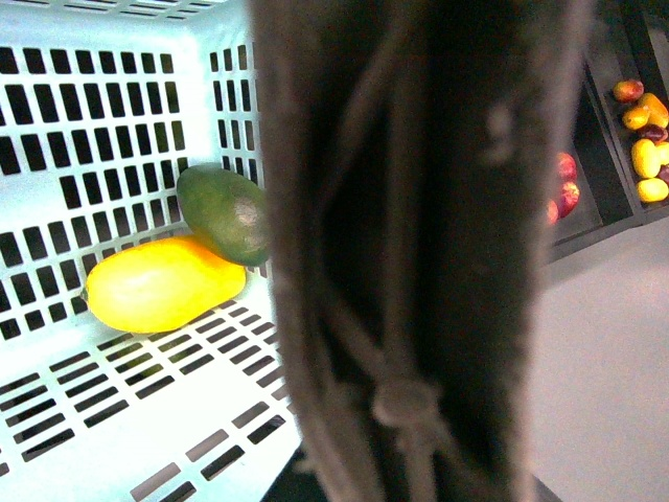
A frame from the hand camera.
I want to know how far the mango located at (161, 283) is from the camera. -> 272 mm
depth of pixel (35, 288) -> 272 mm
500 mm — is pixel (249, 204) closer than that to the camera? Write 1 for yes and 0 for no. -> 1
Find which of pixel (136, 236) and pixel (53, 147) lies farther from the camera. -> pixel (136, 236)
